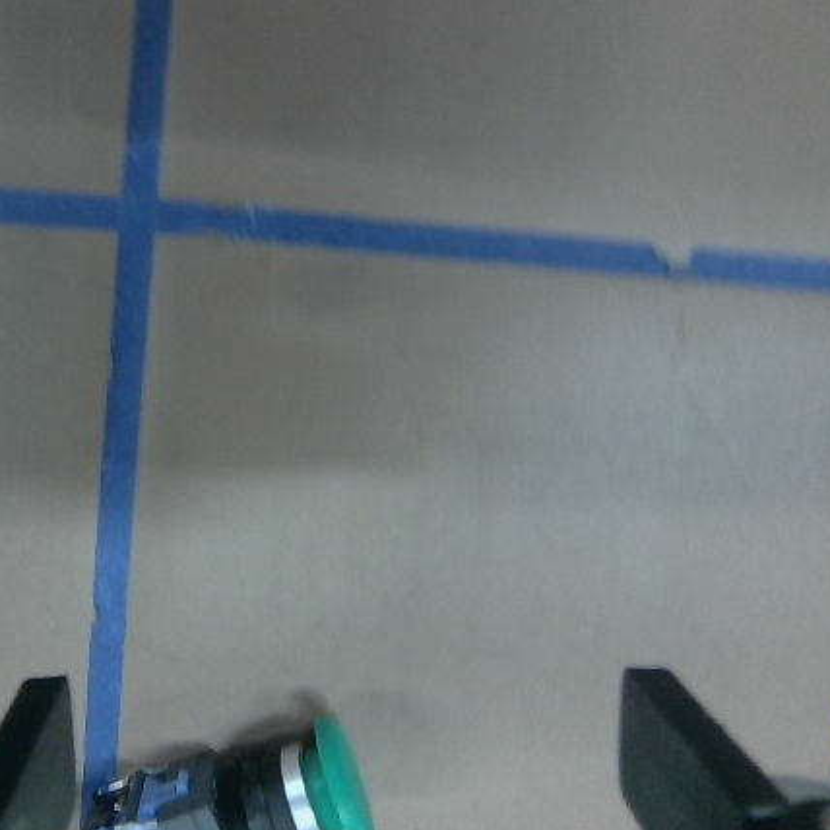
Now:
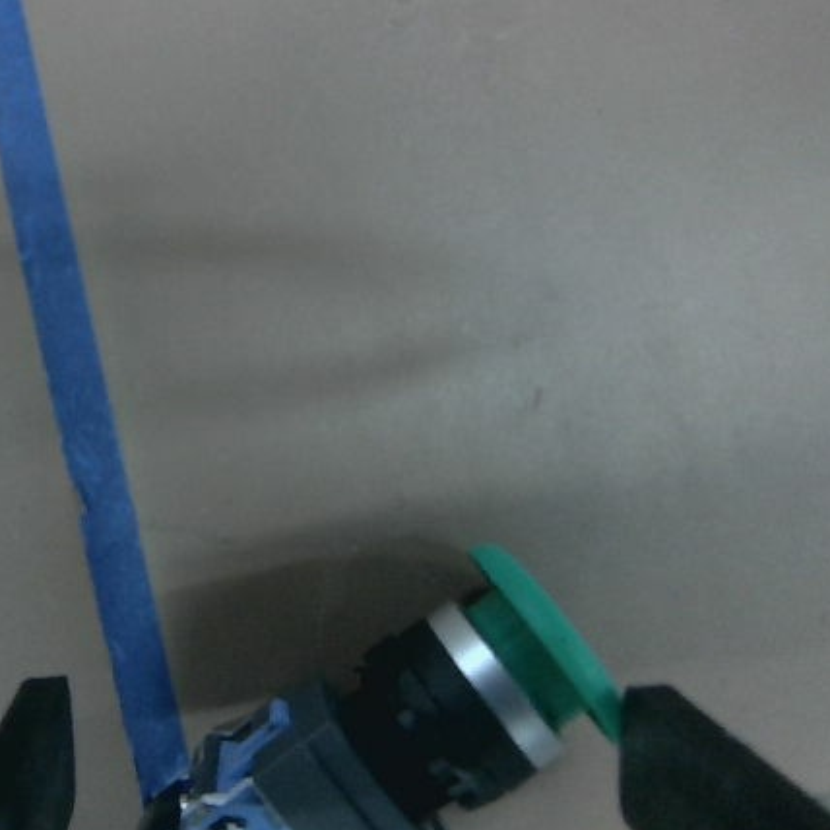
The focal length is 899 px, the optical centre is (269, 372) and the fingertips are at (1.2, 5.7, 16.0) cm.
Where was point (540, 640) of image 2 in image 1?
[328, 787]
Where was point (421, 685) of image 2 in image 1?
[264, 802]
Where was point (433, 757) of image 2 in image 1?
out of view
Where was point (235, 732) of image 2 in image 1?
[155, 773]
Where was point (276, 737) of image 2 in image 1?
[176, 799]
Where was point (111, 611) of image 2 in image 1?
[94, 681]
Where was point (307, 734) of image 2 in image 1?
[194, 808]
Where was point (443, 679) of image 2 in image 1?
[275, 800]
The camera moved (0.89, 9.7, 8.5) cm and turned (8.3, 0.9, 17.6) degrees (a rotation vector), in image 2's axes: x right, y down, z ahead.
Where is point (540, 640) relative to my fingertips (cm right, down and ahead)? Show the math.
Same point in image 1: (328, 787)
Lens distortion: small
Without the rotation = (328, 787) rotated by (-8.3, -0.9, -17.6) degrees = (471, 915)
Parallax in y = 915 - 640 = 275 px
Pixels from centre = 915 - 372 = 543 px
Depth = (focal length · move down - pixels from centre · move ahead) / parallax = (899 · 9.7 - 543 · 8.5) / 275 = (8720.3 - 4615.5) / 275 = 4104.8 / 275 = 14.9 cm
Right of the camera = (x - centre x) · depth / focal length = (540 - 269) · 14.9 / 899 = 4.5 cm
Down from the camera = (y - centre y) · depth / focal length = (640 - 372) · 14.9 / 899 = 4.4 cm
From the fingertips = (right, down, depth) - fingertips = (4.5, 4.4, 14.9) - (1.2, 5.7, 16.0) = (3.3, -1.3, -1.1) cm
Between the fingers? maybe
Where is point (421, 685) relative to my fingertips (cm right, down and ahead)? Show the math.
Same point in image 1: (264, 802)
Lens distortion: small
Without the rotation = (264, 802) rotated by (-8.3, -0.9, -17.6) degrees = (411, 954)
Parallax in y = 954 - 685 = 269 px
Pixels from centre = 954 - 372 = 582 px
Depth = (focal length · move down - pixels from centre · move ahead) / parallax = (899 · 9.7 - 582 · 8.5) / 269 = (8720.3 - 4947) / 269 = 3773.3 / 269 = 14.0 cm
Right of the camera = (x - centre x) · depth / focal length = (421 - 269) · 14.0 / 899 = 2.4 cm
Down from the camera = (y - centre y) · depth / focal length = (685 - 372) · 14.0 / 899 = 4.9 cm
From the fingertips = (right, down, depth) - fingertips = (2.4, 4.9, 14.0) - (1.2, 5.7, 16.0) = (1.2, -0.8, -2.0) cm
Between the fingers? maybe
